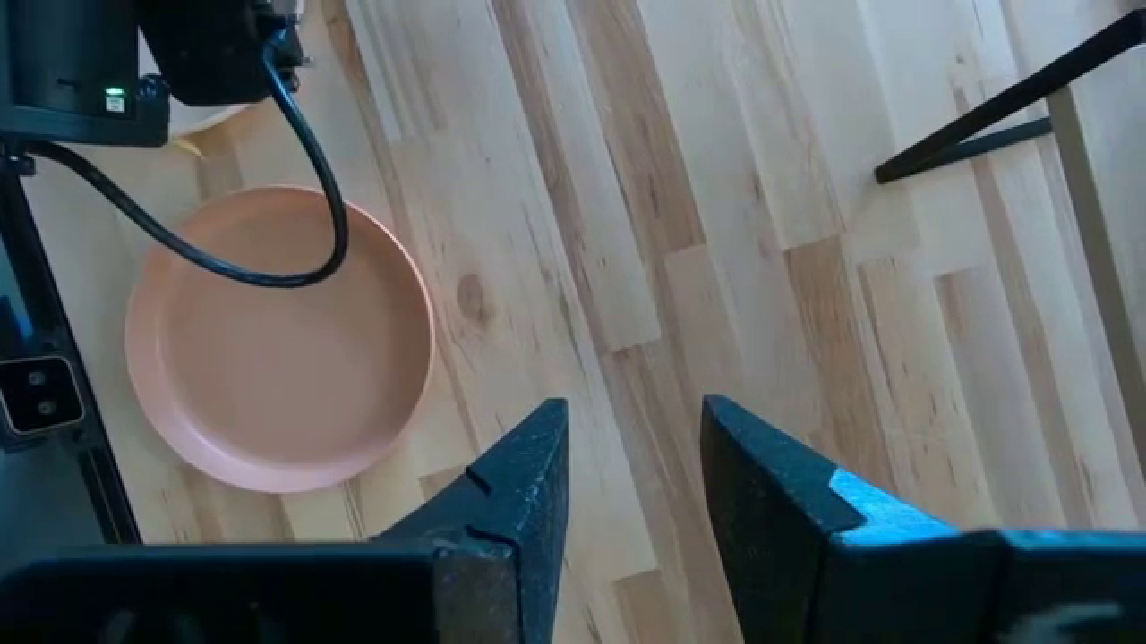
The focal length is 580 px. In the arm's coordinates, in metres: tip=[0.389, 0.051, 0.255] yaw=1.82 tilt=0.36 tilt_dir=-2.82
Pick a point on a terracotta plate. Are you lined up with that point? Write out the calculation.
Terracotta plate: pixel (280, 374)
Going straight down, the gripper lands at: (612, 351)
Error right in the picture ~ -0.211 m
Error up in the picture ~ -0.014 m
Picture right, in the arm's axes = (cos(yaw), sin(yaw)) = (cos(1.82), sin(1.82)) = (-0.247, 0.969)
Picture up, in the arm's axes = (-sin(yaw), cos(yaw)) = (-0.969, -0.247)
Move = error right * picture right + error up * picture up = -0.211 * (-0.247, 0.969) + (-0.014) * (-0.969, -0.247) = (0.066, -0.201) m
New position = tip + move = (0.389, 0.051) + (0.066, -0.201) = (0.455, -0.150) m
Length of the move = sqrt(0.066**2 + (-0.201)**2) = 0.212 m
Lined up (within 0.02 m)? 0.212 >= 0.02, so no
